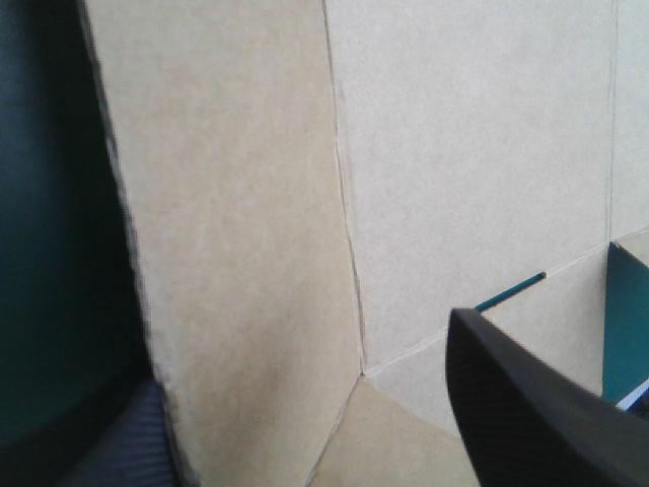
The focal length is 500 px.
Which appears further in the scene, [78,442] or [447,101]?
[447,101]

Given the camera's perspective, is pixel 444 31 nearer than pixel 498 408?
No

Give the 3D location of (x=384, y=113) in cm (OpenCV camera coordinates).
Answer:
(2.4, -3.9, 18.5)

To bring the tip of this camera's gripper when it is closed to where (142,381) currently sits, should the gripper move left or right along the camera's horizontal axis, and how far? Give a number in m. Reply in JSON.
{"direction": "left", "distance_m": 0.032}

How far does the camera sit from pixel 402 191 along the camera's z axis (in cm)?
19.5

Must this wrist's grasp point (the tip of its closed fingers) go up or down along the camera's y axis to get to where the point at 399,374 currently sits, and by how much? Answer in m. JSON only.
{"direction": "down", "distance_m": 0.033}

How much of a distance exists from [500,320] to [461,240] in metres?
0.052

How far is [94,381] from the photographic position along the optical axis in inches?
5.10

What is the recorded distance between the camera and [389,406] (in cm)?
19.9

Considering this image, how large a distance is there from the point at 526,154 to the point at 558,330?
0.103 m

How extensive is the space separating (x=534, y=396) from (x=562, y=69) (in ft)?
0.682

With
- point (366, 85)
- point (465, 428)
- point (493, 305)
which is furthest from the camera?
point (493, 305)

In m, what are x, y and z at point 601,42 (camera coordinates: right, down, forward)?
(0.143, -0.090, 0.259)

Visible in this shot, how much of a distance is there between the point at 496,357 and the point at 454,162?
5.09 inches

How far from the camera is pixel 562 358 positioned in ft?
0.920

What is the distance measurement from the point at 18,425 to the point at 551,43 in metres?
0.249

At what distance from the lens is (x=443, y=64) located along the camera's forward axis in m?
0.198

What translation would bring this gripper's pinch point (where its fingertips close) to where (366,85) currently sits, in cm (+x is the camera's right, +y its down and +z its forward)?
(1.5, -7.9, 5.8)

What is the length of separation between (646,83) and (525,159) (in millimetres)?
116

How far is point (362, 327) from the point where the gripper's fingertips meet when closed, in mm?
74

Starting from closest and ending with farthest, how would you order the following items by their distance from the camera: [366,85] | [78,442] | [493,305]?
[78,442]
[366,85]
[493,305]

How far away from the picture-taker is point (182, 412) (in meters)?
0.099

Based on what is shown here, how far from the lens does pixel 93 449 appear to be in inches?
2.67

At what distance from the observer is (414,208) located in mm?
200

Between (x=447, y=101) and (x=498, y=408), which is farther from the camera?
(x=447, y=101)

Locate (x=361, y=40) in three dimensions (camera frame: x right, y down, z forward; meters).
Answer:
(0.014, -0.062, 0.174)

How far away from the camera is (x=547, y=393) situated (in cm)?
8.0
